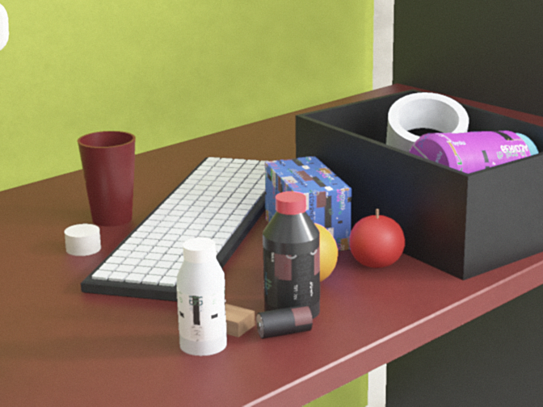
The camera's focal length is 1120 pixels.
Prompt: Taking depth into account, what's the distance between the keyboard at 182,216 and the bottle at 292,256 in feet? Reply in plain English.
Response: About 1.0 feet apart.

Prompt: farther from camera: the bottle at 292,256 than the cup at 108,175? Yes or no?
Response: No

Prompt: How far off is the cup at 108,175 from the cylinder at 82,240 in feet? Reply in plain English.
Response: Roughly 0.3 feet.

